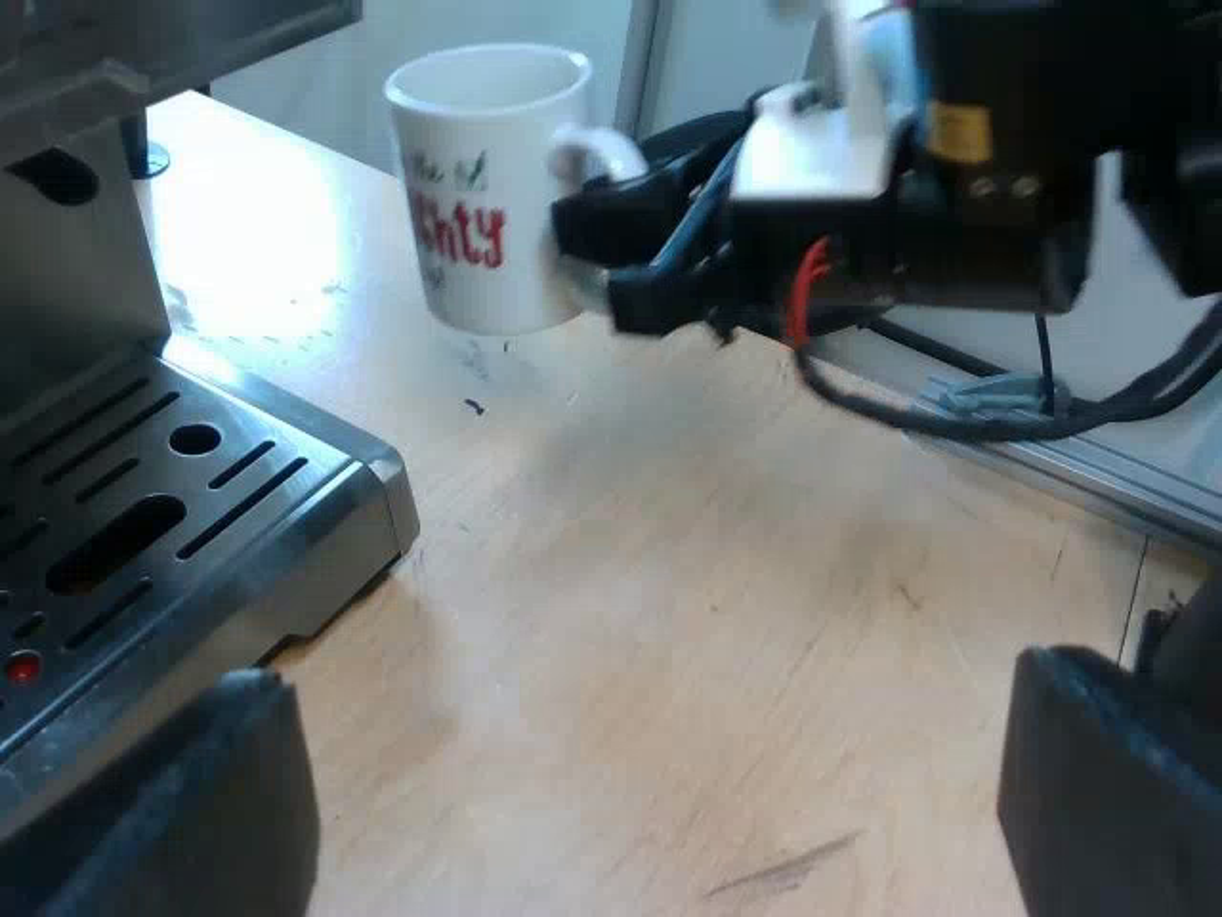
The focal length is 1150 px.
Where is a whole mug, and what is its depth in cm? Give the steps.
Position in the image: (489, 191)
Edges: (497, 45), (556, 324)
Size in pixels = √((556 − 497)² + (324 − 45)²) = 285 px
True size ≈ 11.7 cm
Distance from the camera = focal length × true size / size in pixels = 1150 × 11.7 / 285 = 47.2 cm
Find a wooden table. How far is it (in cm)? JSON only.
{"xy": [724, 631], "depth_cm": 49.5}
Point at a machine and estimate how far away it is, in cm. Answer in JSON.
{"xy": [77, 249], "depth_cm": 43.1}
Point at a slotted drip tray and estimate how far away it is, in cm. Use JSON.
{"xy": [212, 495], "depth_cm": 42.8}
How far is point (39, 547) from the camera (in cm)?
39.9
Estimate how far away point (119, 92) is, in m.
0.281
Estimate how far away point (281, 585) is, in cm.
41.8
